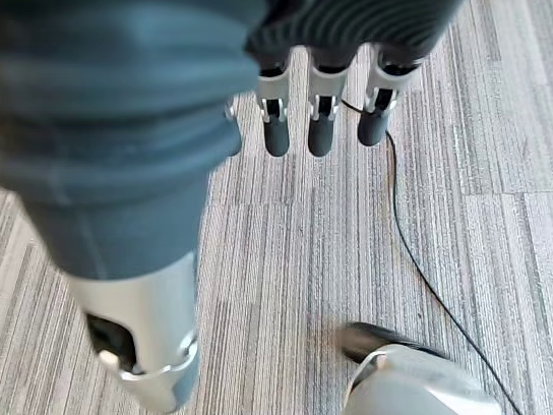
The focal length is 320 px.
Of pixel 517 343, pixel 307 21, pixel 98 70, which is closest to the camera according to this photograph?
pixel 98 70

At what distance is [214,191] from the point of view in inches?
29.91

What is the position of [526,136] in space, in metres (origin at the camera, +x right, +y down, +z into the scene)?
(0.484, -0.137, 0.659)

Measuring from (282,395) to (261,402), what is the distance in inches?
1.58

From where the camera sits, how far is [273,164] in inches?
29.63

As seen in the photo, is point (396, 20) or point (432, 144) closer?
point (396, 20)

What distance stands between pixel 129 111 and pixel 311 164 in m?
0.704

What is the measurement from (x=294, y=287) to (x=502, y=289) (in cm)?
36.1

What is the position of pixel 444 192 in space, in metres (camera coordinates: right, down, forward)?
(0.327, -0.028, 0.651)

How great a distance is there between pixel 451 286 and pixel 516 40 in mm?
565

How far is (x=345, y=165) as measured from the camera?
0.715 meters

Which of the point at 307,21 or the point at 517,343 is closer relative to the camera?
the point at 307,21

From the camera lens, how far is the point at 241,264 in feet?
2.239

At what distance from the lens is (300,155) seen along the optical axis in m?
0.747

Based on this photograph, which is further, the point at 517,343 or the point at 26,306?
the point at 26,306

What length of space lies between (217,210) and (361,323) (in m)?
0.388

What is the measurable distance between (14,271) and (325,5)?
1.025 meters

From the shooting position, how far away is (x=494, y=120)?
683mm

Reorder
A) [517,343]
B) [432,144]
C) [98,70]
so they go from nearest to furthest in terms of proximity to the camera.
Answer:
1. [98,70]
2. [517,343]
3. [432,144]

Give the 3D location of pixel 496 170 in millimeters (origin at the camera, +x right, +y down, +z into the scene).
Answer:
(422, -71, 648)

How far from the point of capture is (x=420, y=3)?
0.064 meters

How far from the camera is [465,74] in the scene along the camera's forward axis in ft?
2.402

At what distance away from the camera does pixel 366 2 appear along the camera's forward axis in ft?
0.210
